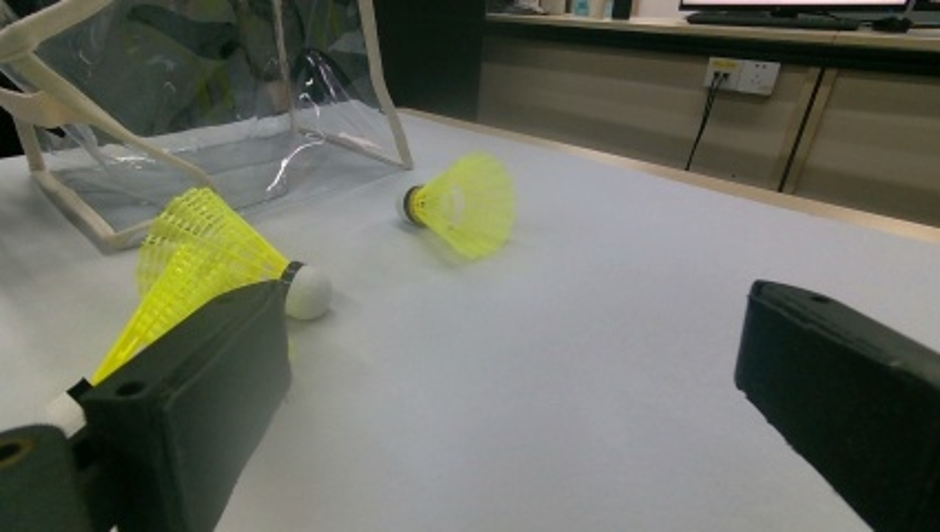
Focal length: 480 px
From which side should air be blown at the wall socket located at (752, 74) to move it toward the photo's middle, left or right? Return JSON. Answer: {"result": "right"}
If the photo were mistakenly rotated 180 degrees and then flipped top-to-bottom, which side of centre would the wall socket be on, right or left? Return JSON. Answer: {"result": "left"}
Scanning this photo from top to bottom, which of the yellow plastic shuttlecock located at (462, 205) or the wall socket do you reach last? Return JSON. Answer: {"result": "the yellow plastic shuttlecock"}
To bring the camera into contact with one of the wall socket or the yellow plastic shuttlecock, which needs more travel? Return JSON. Answer: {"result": "the wall socket"}
Viewed upside down, would the wall socket look lower in the photo than the yellow plastic shuttlecock? Return JSON. Answer: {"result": "yes"}
Towing the yellow plastic shuttlecock and the wall socket away from the lens together, is the wall socket the trailing one? Return JSON. Answer: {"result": "no"}
